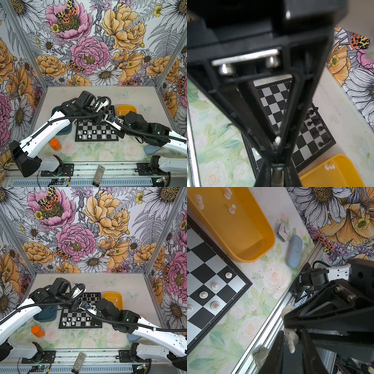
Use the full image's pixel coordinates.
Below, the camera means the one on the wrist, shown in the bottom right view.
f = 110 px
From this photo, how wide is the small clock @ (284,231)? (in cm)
6.0 centimetres

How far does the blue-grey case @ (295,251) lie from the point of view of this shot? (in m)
0.472 metres

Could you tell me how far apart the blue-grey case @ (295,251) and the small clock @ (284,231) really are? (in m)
0.091 metres

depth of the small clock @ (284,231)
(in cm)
45.7 centimetres

